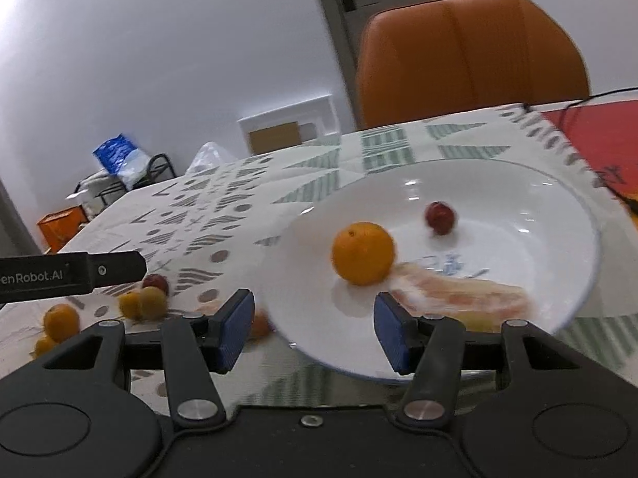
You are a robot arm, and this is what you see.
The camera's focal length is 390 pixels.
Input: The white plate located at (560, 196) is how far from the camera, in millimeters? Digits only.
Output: 219
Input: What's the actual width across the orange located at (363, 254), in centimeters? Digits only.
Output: 4.4
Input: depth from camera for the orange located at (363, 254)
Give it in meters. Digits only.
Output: 0.251
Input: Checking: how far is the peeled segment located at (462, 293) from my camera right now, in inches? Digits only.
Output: 7.7
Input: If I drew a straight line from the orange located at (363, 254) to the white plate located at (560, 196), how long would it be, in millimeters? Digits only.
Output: 140
